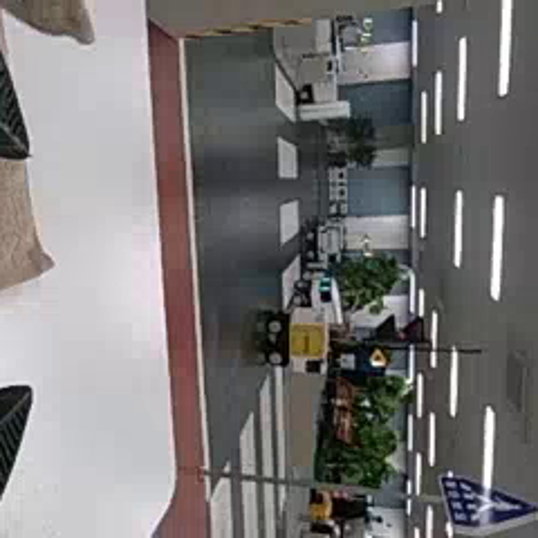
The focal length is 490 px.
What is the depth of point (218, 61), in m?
3.99
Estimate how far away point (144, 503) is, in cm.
57.8
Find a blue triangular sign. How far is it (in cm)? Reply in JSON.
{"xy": [487, 512], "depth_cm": 270.6}
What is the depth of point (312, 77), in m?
8.46
